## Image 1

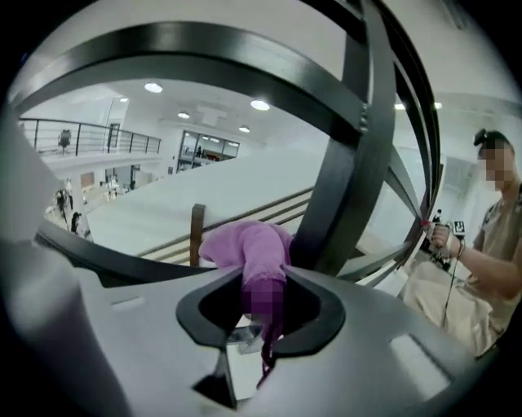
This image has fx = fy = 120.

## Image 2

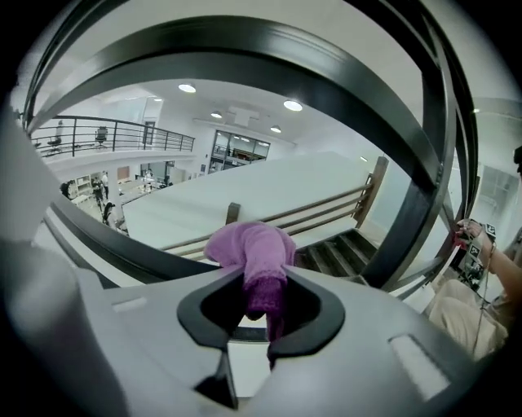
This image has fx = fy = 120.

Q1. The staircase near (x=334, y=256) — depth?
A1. 4.8 ft.

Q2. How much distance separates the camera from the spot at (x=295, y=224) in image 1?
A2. 6.1 ft.

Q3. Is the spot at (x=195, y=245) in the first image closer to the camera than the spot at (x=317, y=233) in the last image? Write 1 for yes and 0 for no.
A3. 1

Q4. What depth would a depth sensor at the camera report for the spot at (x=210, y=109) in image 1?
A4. 14.2 ft.

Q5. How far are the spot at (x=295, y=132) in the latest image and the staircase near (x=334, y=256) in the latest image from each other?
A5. 21.0 ft.

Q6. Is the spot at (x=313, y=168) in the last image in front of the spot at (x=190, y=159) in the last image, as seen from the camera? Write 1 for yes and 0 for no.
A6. 1

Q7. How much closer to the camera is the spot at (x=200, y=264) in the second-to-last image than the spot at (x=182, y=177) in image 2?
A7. 17.6 ft.

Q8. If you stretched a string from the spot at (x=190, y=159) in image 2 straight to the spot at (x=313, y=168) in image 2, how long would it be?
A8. 24.6 ft.

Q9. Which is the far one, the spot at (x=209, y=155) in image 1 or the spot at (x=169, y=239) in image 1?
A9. The spot at (x=209, y=155) in image 1.

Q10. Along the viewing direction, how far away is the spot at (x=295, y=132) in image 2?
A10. 19.4 ft.

